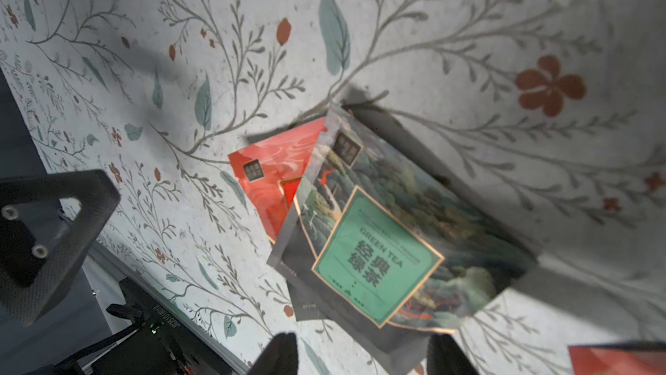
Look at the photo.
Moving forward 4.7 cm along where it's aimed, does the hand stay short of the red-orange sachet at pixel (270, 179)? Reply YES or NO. YES
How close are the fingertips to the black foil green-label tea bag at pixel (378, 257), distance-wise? The black foil green-label tea bag at pixel (378, 257) is 1.2 in away.
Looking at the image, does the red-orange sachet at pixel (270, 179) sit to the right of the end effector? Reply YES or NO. NO
